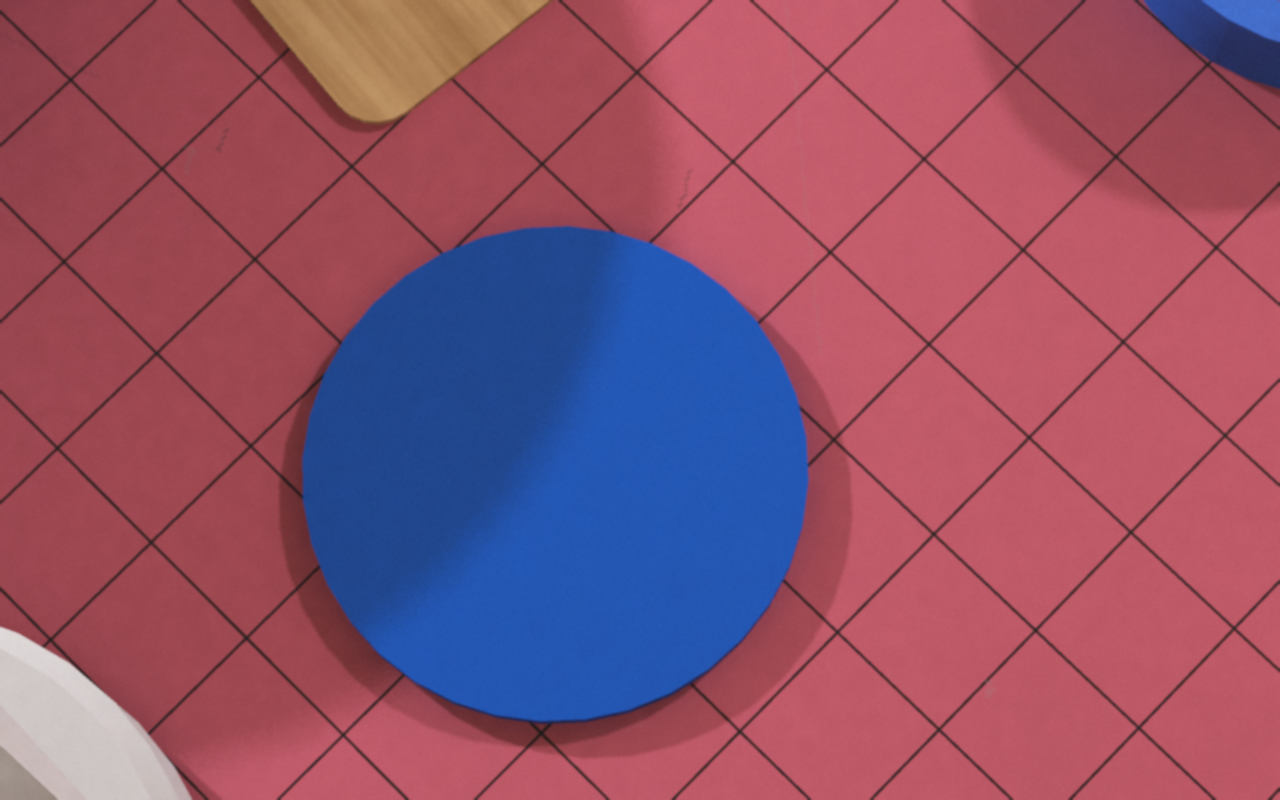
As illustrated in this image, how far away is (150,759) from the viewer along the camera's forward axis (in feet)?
2.010

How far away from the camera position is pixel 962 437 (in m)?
0.655

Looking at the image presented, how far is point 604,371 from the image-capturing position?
0.656 m

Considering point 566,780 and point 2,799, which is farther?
point 566,780

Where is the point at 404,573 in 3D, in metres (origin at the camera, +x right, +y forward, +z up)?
(-0.045, 0.648, -0.033)

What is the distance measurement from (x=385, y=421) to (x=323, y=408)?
0.040 feet

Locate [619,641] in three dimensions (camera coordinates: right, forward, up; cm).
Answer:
(-0.4, 64.4, -4.5)

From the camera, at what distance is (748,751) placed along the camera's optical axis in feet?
2.107

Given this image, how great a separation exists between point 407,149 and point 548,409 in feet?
0.199

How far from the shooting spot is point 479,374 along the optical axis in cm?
65.7

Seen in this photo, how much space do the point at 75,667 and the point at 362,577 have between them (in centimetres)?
5.7

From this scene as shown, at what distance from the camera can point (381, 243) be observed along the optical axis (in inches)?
26.28

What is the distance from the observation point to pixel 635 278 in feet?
2.166

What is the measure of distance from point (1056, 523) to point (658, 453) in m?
0.077

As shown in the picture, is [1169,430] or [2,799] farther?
[1169,430]

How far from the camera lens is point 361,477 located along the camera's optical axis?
25.69 inches
